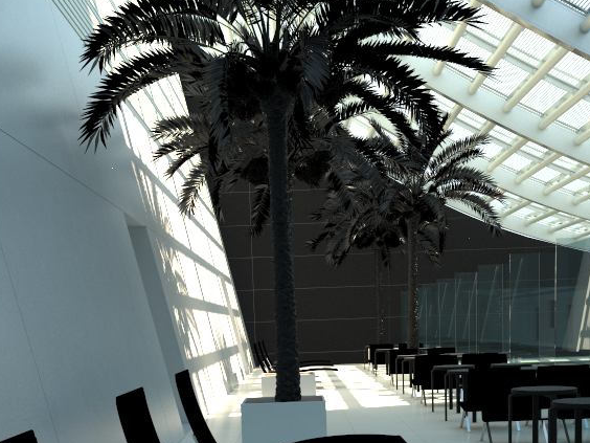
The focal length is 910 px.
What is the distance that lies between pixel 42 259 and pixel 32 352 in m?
1.33

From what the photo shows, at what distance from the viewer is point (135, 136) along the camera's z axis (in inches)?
677

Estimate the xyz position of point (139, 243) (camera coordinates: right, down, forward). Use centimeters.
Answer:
(-251, 36, 1510)

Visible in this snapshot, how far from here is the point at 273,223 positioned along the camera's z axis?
1130 cm

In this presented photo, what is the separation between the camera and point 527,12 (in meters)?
17.6

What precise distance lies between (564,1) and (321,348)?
792 inches

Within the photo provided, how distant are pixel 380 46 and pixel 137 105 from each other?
8651 mm

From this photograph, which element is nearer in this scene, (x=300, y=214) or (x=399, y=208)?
(x=399, y=208)

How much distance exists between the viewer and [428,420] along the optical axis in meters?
13.9

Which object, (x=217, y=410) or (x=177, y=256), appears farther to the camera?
(x=177, y=256)

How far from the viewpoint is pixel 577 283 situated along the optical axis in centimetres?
1342

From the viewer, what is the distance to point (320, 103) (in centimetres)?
1152

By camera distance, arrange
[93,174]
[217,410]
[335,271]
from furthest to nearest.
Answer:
[335,271]
[217,410]
[93,174]

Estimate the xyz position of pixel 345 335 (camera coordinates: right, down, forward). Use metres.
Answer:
(1.98, 4.35, 35.59)

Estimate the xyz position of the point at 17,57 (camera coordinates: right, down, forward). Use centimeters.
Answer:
(-267, -152, 939)

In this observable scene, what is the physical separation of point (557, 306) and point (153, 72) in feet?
21.6

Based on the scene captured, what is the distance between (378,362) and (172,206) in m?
9.94

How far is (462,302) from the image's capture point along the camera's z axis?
21888 mm

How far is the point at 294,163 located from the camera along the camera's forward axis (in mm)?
17128

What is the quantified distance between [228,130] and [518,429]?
19.2 ft

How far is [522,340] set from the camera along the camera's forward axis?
53.0ft

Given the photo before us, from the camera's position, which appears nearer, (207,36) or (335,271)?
(207,36)

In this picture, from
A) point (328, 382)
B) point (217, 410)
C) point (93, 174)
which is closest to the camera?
point (93, 174)
